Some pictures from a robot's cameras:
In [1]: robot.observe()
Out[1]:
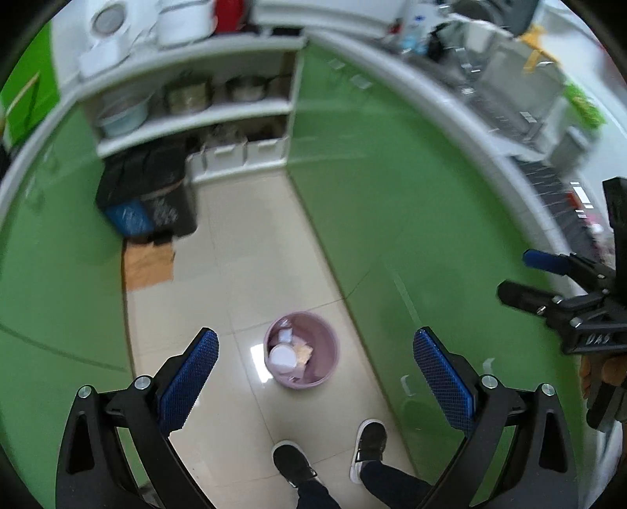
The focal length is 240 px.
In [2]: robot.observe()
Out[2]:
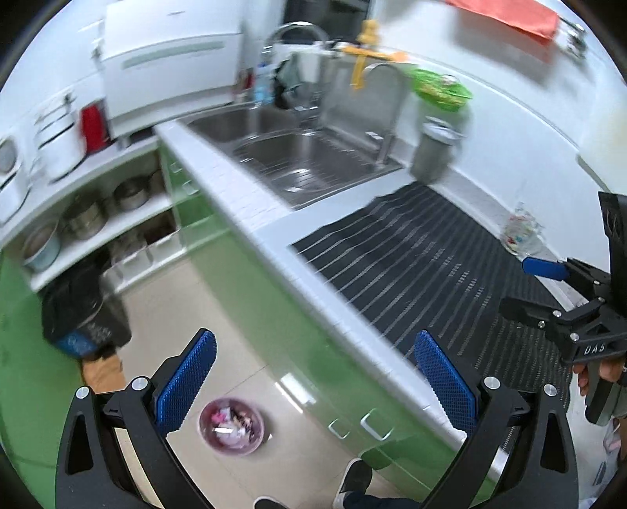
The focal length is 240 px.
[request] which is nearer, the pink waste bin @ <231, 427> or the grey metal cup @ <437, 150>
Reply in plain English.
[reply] Between the pink waste bin @ <231, 427> and the grey metal cup @ <437, 150>, the one that comes first in depth is the grey metal cup.
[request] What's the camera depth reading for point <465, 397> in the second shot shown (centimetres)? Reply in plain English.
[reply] From the look of it, point <465, 397> in the second shot shown is 6.1 centimetres from the camera.
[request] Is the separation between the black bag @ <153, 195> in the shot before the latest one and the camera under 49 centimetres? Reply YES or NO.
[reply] NO
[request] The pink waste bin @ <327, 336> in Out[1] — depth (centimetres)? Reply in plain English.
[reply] The pink waste bin @ <327, 336> in Out[1] appears at a camera distance of 68.0 centimetres.
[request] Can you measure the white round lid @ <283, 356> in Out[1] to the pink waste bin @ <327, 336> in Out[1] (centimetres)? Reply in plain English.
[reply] The real-world distance between the white round lid @ <283, 356> in Out[1] and the pink waste bin @ <327, 336> in Out[1] is approximately 17.8 centimetres.
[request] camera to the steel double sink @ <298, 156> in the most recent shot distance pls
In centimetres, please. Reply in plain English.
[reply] The image puts the steel double sink @ <298, 156> in the most recent shot at a depth of 72.3 centimetres.
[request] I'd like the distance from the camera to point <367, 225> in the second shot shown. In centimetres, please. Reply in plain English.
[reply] Point <367, 225> in the second shot shown sits 41.1 centimetres from the camera.
